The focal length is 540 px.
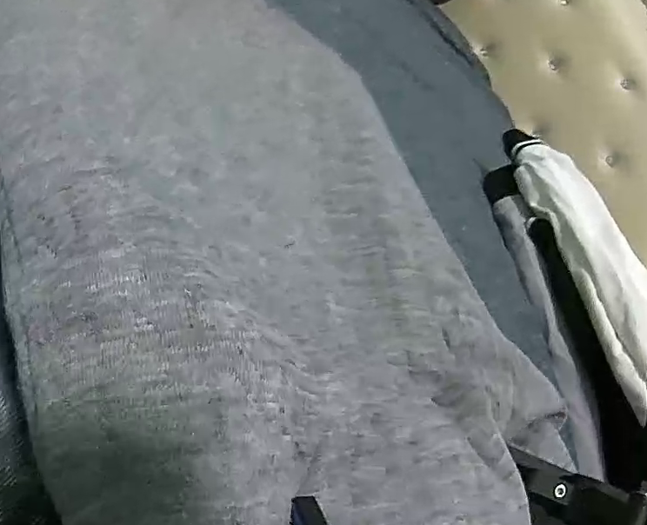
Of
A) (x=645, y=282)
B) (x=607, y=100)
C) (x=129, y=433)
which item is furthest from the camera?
(x=607, y=100)

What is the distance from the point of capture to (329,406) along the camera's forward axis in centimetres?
15.2

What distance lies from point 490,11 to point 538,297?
0.498 metres

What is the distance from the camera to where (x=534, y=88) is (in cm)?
71.7

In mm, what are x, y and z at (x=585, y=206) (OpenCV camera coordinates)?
(252, -62, 469)

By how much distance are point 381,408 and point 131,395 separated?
9.2 centimetres

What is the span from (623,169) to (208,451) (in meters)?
0.728

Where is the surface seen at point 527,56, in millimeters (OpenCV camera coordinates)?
(313, -310, 720)

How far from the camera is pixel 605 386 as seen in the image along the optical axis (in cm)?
44.1

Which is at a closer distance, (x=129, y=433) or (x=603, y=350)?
(x=129, y=433)

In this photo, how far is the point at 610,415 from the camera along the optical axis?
43.6cm

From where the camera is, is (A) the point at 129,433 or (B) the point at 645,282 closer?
(A) the point at 129,433

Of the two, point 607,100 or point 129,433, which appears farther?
point 607,100

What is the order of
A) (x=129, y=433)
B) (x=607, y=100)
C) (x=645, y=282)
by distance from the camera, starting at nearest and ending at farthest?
(x=129, y=433), (x=645, y=282), (x=607, y=100)

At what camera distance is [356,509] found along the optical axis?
0.443 ft

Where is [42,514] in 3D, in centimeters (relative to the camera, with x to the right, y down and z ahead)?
(-6.2, 5.6, 9.9)

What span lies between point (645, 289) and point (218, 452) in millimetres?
463

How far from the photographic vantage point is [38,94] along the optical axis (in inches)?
5.37

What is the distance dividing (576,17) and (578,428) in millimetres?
565

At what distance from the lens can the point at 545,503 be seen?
0.202 m

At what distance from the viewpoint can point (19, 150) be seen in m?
0.125

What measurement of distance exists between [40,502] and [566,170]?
0.518 metres

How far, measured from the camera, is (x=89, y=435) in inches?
3.47
